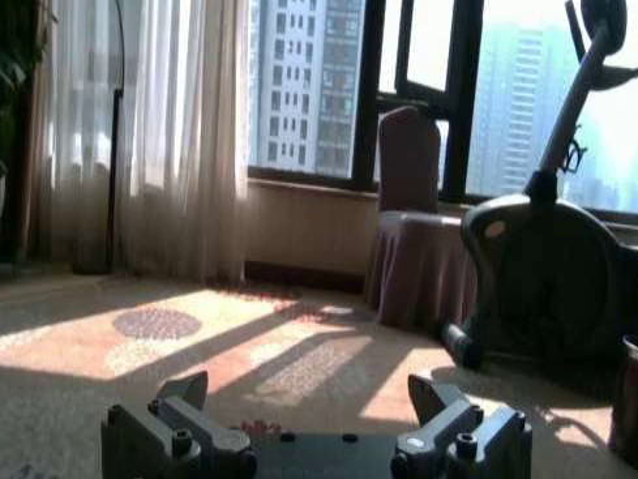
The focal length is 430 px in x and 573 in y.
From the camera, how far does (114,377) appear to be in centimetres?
127.6

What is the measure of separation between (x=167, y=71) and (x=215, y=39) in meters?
0.334

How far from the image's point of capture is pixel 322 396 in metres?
1.364

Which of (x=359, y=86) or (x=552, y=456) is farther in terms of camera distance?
(x=359, y=86)

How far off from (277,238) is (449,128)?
4.054ft

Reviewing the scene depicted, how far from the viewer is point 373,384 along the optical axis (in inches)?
59.07

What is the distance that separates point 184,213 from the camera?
2526mm

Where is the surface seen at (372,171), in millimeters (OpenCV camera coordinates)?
(340, -332, 2813)

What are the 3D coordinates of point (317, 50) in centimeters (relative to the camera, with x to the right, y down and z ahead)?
(-1.7, -91.8, 276.3)

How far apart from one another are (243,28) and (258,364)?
1615mm

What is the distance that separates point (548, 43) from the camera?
2785mm

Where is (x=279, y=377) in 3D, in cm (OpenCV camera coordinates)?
(-13.9, 35.8, 145.4)

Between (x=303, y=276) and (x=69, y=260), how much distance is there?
1491 millimetres

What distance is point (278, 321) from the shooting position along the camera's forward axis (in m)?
1.981

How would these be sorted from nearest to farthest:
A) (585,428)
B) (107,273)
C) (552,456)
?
(552,456) → (585,428) → (107,273)

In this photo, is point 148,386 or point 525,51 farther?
point 525,51

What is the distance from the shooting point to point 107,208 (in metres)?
2.540

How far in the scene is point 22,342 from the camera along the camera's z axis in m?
1.413

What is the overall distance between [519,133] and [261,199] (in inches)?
66.75

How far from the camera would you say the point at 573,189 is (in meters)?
2.867

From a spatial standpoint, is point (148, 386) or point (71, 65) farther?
point (71, 65)

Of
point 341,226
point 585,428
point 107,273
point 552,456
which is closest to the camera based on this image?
point 552,456

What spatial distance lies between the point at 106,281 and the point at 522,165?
260.2 cm
